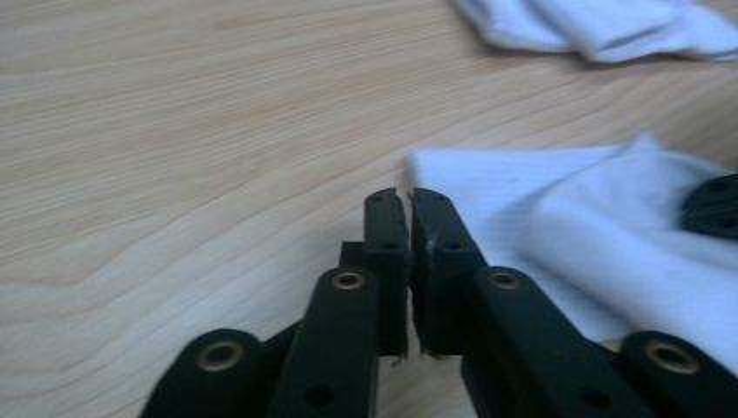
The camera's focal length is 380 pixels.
Could you estimate how far the point at (230, 147) is from the camera?
14.4 centimetres
How far is the point at (623, 246) from me, looking through this camera?
9.1 centimetres
What's the distance to the point at (58, 397) from the camera position?
10.0 centimetres
Which is farther away in this picture, the point at (58, 316) or the point at (644, 32)?
the point at (644, 32)
Hey, which is nearer the camera, the point at (395, 270) or the point at (375, 67)?
the point at (395, 270)
dist the point at (644, 32) to the point at (230, 147)?
18.9 centimetres
